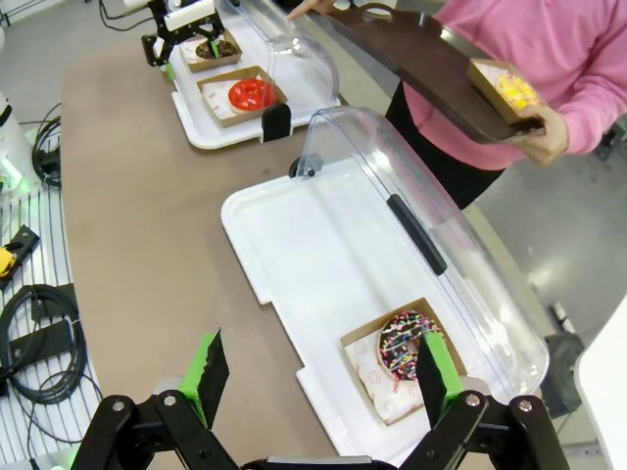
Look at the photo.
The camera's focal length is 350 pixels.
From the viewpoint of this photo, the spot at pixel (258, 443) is 15.4 in away.
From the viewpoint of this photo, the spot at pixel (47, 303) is 21.1 in away.
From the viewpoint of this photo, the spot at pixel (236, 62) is 28.3 in away.
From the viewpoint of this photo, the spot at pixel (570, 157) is 93.8 in away.
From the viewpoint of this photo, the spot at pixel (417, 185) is 15.2 in away.
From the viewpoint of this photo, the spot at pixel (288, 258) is 20.2 in away.
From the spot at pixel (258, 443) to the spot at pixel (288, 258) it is 10.3 in.
